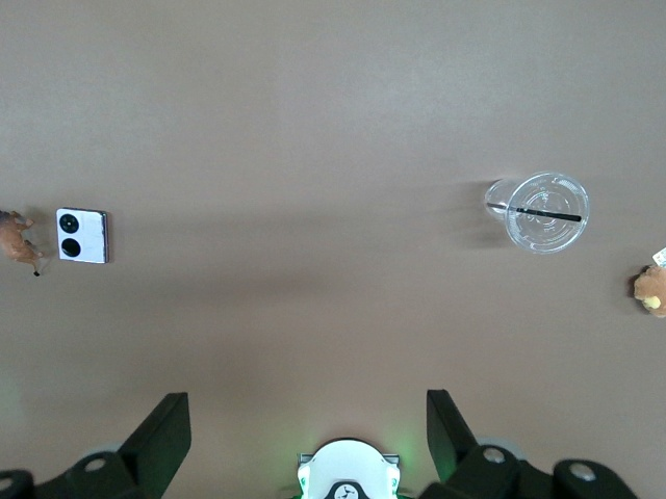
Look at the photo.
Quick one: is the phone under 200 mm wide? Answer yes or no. yes
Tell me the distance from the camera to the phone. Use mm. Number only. 640
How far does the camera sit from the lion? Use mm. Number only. 637
